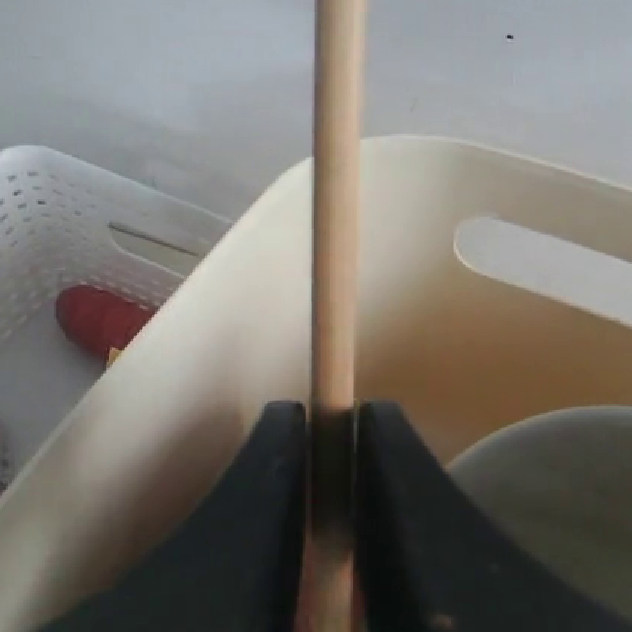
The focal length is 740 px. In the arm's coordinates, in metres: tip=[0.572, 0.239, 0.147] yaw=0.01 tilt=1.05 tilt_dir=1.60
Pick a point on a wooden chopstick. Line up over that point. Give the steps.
Wooden chopstick: at (340, 144)
Going straight down, the gripper lands at: (336, 456)
Gap right in the picture ≈ 0.000 m
Gap up in the picture ≈ 0.021 m
Picture right, in the arm's axes = (cos(yaw), sin(yaw)) = (cos(0.01), sin(0.01)) = (1.000, 0.010)
Picture up, in the arm's axes = (-sin(yaw), cos(yaw)) = (-0.010, 1.000)
Move = gap right * picture right + gap up * picture up = 0.000 * (1.000, 0.010) + 0.021 * (-0.010, 1.000) = (0.000, 0.021) m
New position = tip + move = (0.572, 0.239) + (0.000, 0.021) = (0.572, 0.260) m
Length of the move = sqrt(0.000^2 + 0.021^2) = 0.021 m
Lined up to begin with (within 0.02 m)? 0.021 >= 0.02, so no
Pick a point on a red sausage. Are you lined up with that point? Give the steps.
Red sausage: at (103, 320)
Going straight down, the gripper lands at: (336, 456)
Gap right in the picture ≈ -0.104 m
Gap up in the picture ≈ 0.138 m
Picture right, in the arm's axes = (cos(yaw), sin(yaw)) = (cos(0.01), sin(0.01)) = (1.000, 0.010)
Picture up, in the arm's axes = (-sin(yaw), cos(yaw)) = (-0.010, 1.000)
Move = gap right * picture right + gap up * picture up = -0.104 * (1.000, 0.010) + 0.138 * (-0.010, 1.000) = (-0.105, 0.137) m
New position = tip + move = (0.572, 0.239) + (-0.105, 0.137) = (0.467, 0.376) m
Length of the move = sqrt((-0.105)^2 + 0.137^2) = 0.173 m
Lined up (within 0.02 m)? 0.173 >= 0.02, so no
